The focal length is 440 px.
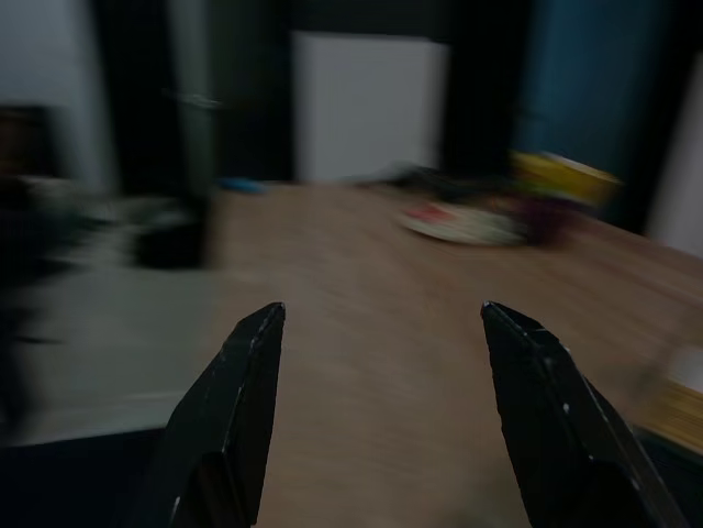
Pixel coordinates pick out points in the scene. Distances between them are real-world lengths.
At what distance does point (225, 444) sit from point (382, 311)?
1.196ft

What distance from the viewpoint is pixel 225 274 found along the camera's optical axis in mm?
492

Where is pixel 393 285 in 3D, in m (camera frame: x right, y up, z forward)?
(0.051, -0.022, 0.481)

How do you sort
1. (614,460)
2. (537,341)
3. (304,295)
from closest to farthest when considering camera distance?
1. (614,460)
2. (537,341)
3. (304,295)

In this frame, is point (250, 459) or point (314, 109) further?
point (314, 109)

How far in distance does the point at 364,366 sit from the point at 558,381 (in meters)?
0.274

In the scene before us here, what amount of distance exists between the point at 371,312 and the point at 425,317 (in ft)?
0.170

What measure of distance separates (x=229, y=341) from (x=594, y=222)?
796mm

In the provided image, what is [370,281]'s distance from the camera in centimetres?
48.8

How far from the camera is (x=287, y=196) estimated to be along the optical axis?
0.843 meters

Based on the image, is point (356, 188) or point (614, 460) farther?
point (356, 188)

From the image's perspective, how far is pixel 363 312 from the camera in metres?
0.421

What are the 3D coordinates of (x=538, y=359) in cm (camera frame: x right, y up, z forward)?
(3.5, -1.7, 7.9)

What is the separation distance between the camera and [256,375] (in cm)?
8.2

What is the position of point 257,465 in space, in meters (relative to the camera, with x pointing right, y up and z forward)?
(-0.017, -0.037, 0.081)

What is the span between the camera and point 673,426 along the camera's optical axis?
0.169 metres

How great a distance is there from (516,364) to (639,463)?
0.028 meters

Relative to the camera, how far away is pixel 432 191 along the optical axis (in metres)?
0.849

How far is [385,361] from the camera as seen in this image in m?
0.350

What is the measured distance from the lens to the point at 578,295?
47.2cm

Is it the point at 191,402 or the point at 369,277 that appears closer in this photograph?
the point at 191,402

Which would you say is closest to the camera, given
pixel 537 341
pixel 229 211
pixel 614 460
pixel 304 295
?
pixel 614 460

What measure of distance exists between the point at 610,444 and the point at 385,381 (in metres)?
0.269
